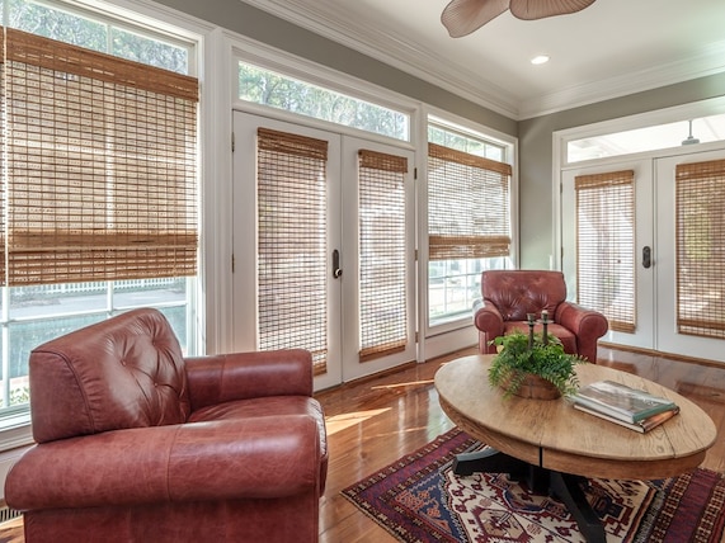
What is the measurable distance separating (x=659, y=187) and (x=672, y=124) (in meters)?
0.60

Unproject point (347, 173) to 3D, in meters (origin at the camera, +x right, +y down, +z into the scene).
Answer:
(-0.12, -0.75, 3.10)

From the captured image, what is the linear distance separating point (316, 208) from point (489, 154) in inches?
103

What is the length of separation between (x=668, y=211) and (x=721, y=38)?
1444 millimetres

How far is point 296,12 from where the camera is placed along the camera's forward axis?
273 cm

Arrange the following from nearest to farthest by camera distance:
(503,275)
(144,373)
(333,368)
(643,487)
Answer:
1. (144,373)
2. (643,487)
3. (333,368)
4. (503,275)

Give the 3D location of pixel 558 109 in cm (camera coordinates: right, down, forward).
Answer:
(218, -181, 455)

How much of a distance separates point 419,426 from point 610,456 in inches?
52.4

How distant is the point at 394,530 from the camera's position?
1.55 m

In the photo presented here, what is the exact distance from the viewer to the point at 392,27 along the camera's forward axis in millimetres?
3140

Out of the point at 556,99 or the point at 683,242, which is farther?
the point at 556,99

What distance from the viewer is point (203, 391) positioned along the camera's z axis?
1.72 metres

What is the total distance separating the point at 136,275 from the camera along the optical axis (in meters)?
2.13

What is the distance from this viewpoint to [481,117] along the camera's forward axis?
172 inches

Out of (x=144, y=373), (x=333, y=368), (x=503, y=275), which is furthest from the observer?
(x=503, y=275)

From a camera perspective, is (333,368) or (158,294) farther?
(333,368)

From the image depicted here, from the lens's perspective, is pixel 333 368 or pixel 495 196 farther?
pixel 495 196

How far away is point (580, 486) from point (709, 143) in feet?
11.8

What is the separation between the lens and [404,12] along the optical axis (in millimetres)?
2938

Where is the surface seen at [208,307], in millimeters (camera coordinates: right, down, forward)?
(-917, 217, 2408)

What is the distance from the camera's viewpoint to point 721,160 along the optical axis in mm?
3605

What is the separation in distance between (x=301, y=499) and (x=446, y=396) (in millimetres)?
821

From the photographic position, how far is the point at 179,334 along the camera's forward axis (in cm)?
240
